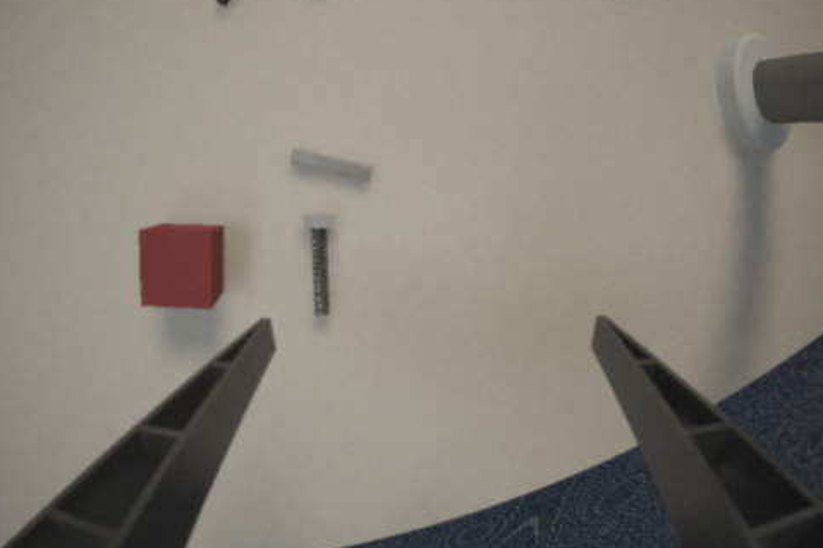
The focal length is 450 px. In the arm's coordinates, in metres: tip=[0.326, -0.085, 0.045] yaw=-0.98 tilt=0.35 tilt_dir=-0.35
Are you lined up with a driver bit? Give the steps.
Driver bit: at (330, 165)
Going straight down, the gripper lands at: (373, 269)
Offset right in the picture ≈ -0.018 m
Offset up in the picture ≈ 0.050 m
Picture right, in the arm's axes = (cos(yaw), sin(yaw)) = (cos(-0.98), sin(-0.98)) = (0.557, -0.830)
Picture up, in the arm's axes = (-sin(yaw), cos(yaw)) = (0.830, 0.557)
Move = offset right × picture right + offset up × picture up = -0.018 × (0.557, -0.830) + 0.050 × (0.830, 0.557) = (0.031, 0.043) m
Goal = tip + move = (0.326, -0.085) + (0.031, 0.043) = (0.357, -0.042) m
Distance to move = √(0.031² + 0.043²) = 0.053 m
Lined up (within 0.02 m)? 0.053 ≥ 0.02, so no
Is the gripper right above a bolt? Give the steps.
Bolt: at (320, 258)
Going straight down, the gripper lands at: (373, 269)
Offset right in the picture ≈ -0.025 m
Offset up in the picture ≈ 0.008 m
Picture right, in the arm's axes = (cos(yaw), sin(yaw)) = (cos(-0.98), sin(-0.98)) = (0.557, -0.830)
Picture up, in the arm's axes = (-sin(yaw), cos(yaw)) = (0.830, 0.557)
Move = offset right × picture right + offset up × picture up = -0.025 × (0.557, -0.830) + 0.008 × (0.830, 0.557) = (-0.007, 0.025) m
Goal = tip + move = (0.326, -0.085) + (-0.007, 0.025) = (0.319, -0.060) m
Distance to move = √((-0.007)² + 0.025²) = 0.026 m
Lined up (within 0.02 m)? 0.026 ≥ 0.02, so no
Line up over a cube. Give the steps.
Cube: at (181, 265)
Going straight down, the gripper lands at: (373, 269)
Offset right in the picture ≈ -0.082 m
Offset up in the picture ≈ 0.013 m
Picture right, in the arm's axes = (cos(yaw), sin(yaw)) = (cos(-0.98), sin(-0.98)) = (0.557, -0.830)
Picture up, in the arm's axes = (-sin(yaw), cos(yaw)) = (0.830, 0.557)
Move = offset right × picture right + offset up × picture up = -0.082 × (0.557, -0.830) + 0.013 × (0.830, 0.557) = (-0.035, 0.075) m
Goal = tip + move = (0.326, -0.085) + (-0.035, 0.075) = (0.291, -0.010) m
Distance to move = √((-0.035)² + 0.075²) = 0.083 m
Lined up to begin with (within 0.02 m)? 0.083 ≥ 0.02, so no
